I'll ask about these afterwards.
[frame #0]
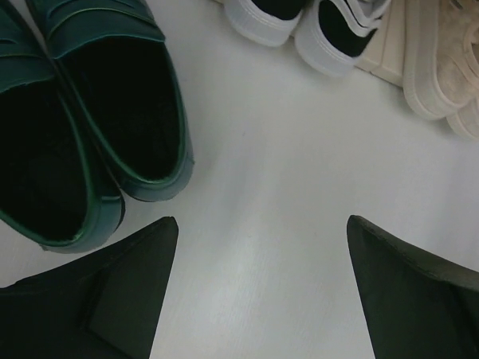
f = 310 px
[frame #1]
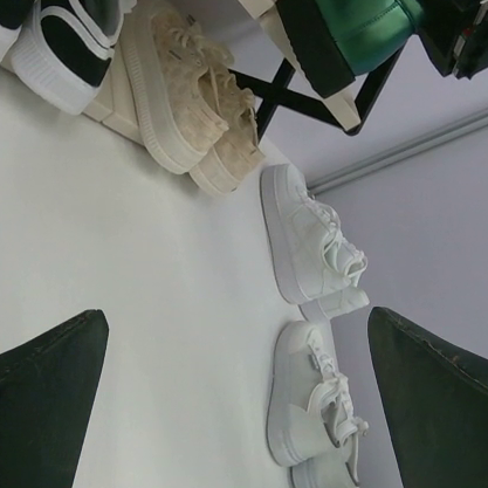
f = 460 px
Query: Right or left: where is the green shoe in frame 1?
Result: right
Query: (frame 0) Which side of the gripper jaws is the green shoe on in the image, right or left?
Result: left
